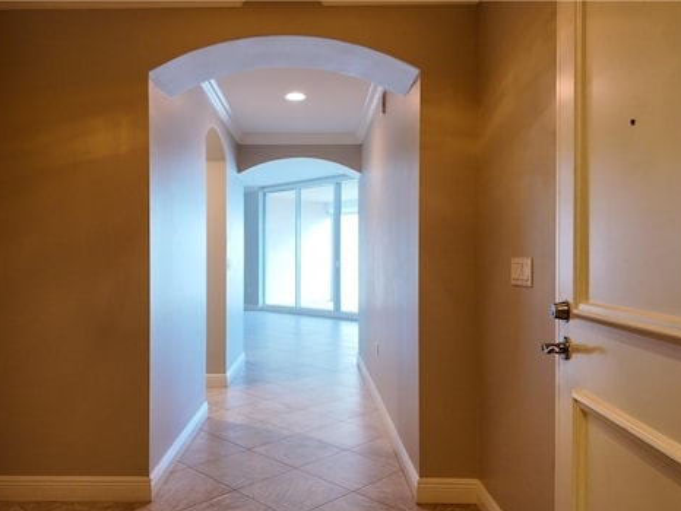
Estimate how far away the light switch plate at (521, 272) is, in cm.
181.6
